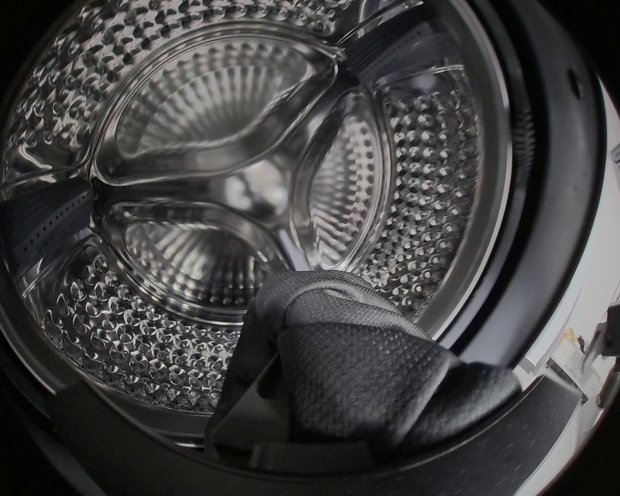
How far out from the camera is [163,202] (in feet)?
0.573

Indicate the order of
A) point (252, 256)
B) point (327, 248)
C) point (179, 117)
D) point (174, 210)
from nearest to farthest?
1. point (179, 117)
2. point (174, 210)
3. point (252, 256)
4. point (327, 248)

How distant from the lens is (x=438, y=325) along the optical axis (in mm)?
227

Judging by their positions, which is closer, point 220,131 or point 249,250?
point 220,131

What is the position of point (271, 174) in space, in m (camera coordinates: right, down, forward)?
(-0.048, -0.090, 0.194)

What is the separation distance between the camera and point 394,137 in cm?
25.5

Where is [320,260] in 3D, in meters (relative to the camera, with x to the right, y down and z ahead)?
(0.021, 0.025, 0.315)

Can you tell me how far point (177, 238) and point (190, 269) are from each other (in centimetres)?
4.9

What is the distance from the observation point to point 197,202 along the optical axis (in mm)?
192

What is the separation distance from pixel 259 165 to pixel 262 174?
1.2 centimetres

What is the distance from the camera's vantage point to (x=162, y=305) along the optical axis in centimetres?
17.8

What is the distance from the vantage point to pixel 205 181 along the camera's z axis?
0.598 ft

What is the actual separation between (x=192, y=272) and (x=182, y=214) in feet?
0.270

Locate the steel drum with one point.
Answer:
(259, 180)

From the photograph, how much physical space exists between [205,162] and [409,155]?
31.4 cm

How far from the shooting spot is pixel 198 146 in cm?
15.9

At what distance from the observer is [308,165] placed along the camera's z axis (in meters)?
0.214

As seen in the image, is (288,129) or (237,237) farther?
(237,237)
